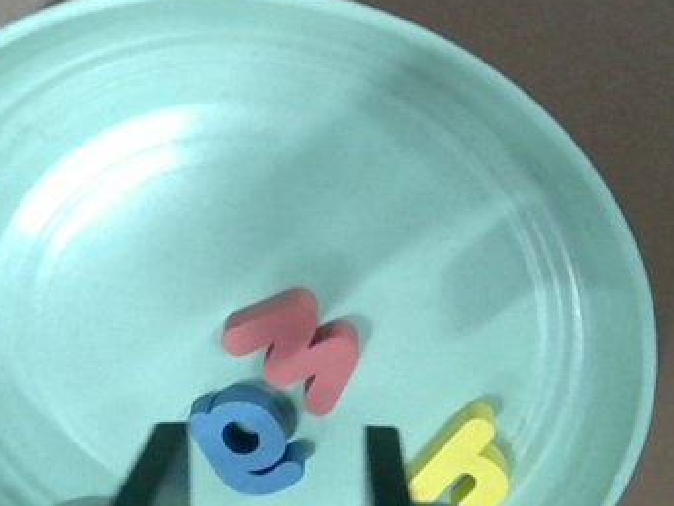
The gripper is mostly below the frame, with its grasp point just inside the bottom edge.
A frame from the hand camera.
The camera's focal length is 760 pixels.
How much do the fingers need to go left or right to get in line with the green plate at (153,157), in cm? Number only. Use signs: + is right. -3.0
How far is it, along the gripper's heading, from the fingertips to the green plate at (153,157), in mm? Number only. 24
